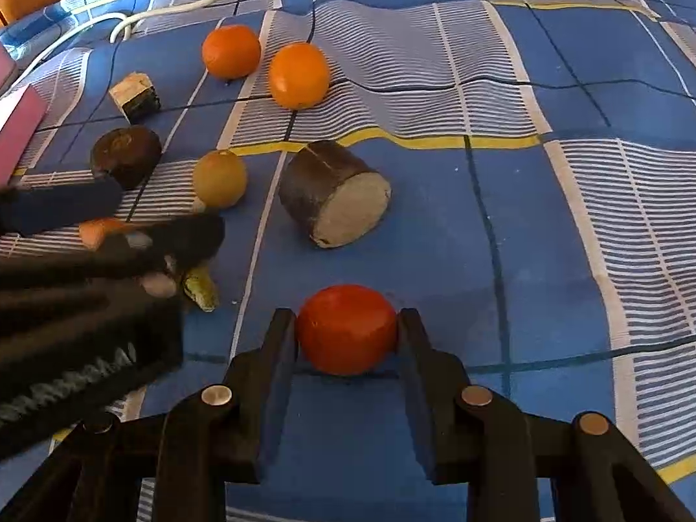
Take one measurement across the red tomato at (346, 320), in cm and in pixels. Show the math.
Real size: about 2.8 cm
Edges: (346, 285), (346, 375)
Size in pixels = 375 - 285 = 90 px
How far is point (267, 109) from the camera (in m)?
0.223
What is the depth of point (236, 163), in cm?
17.5
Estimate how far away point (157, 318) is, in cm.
7.0
